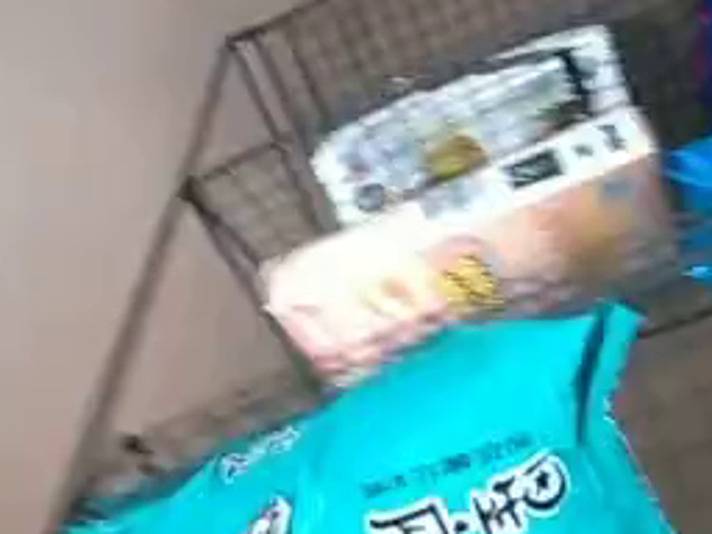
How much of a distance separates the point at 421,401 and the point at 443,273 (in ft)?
0.865

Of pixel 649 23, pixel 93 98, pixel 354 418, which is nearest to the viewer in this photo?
pixel 354 418

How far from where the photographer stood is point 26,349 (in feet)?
2.166

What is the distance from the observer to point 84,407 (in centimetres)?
66.6

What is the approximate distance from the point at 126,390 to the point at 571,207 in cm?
35.2

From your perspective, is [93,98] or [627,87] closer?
[627,87]

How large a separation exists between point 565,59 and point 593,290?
15.1 centimetres

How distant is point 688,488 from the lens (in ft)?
2.081

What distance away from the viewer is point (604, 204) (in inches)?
15.94

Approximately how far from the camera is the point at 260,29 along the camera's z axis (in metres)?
0.588

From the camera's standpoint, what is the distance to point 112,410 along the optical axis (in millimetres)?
664

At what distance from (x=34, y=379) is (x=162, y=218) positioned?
0.139 meters

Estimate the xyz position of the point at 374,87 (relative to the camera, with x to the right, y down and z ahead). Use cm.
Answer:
(0.9, -9.7, 59.3)

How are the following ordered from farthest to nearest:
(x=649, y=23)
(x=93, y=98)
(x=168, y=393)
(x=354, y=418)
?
1. (x=168, y=393)
2. (x=93, y=98)
3. (x=649, y=23)
4. (x=354, y=418)

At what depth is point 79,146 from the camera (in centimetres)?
62.2

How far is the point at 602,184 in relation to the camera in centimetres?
39.9

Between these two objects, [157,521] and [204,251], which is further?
[204,251]

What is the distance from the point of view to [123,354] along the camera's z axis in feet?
2.144

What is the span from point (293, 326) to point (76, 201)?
0.842 ft

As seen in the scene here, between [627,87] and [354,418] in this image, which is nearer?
[354,418]

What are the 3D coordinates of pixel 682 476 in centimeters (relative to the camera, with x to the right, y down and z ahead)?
(18.9, 12.3, 63.3)

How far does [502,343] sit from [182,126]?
0.479 meters

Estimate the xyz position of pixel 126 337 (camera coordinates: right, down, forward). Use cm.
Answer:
(-14.0, 4.3, 65.0)
